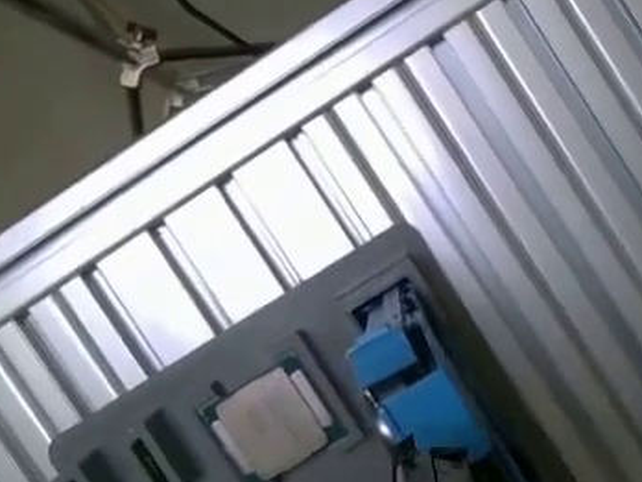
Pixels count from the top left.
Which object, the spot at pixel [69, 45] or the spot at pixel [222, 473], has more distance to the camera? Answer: The spot at pixel [69, 45].
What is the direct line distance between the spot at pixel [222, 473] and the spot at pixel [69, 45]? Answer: Approx. 96.9 centimeters.
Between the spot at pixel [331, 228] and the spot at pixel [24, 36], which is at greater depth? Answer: The spot at pixel [24, 36].
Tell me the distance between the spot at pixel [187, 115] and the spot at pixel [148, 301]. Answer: Approx. 9.0 centimeters.
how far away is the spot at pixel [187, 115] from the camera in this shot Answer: Approx. 35.2 centimeters.
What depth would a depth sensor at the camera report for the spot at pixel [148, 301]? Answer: Approx. 35.4 centimeters.
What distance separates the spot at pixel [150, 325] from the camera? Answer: Approx. 35.4 centimeters.
